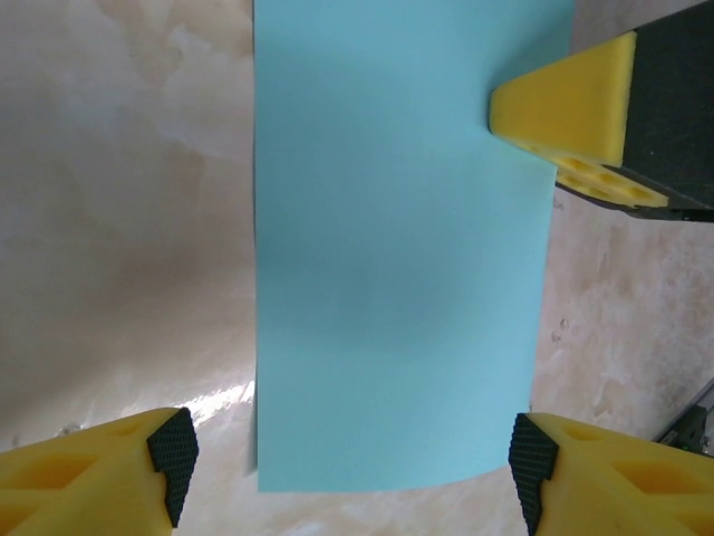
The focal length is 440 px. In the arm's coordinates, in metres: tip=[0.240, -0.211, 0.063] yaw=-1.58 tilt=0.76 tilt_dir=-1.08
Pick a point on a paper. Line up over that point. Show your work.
Paper: pixel (403, 220)
Spot straight below the gripper: (245, 368)
Error right in the image ~ 0.053 m
Error up in the image ~ 0.044 m
Image right, in the arm's axes = (cos(yaw), sin(yaw)) = (cos(-1.58), sin(-1.58)) = (-0.009, -1.000)
Image up, in the arm's axes = (-sin(yaw), cos(yaw)) = (1.000, -0.009)
Move = error right * image right + error up * image up = 0.053 * (-0.009, -1.000) + 0.044 * (1.000, -0.009) = (0.044, -0.053) m
New position = tip + move = (0.240, -0.211) + (0.044, -0.053) = (0.284, -0.264) m
Length of the move = sqrt(0.044**2 + (-0.053)**2) = 0.069 m
Lined up already (within 0.02 m)? 0.069 >= 0.02, so no
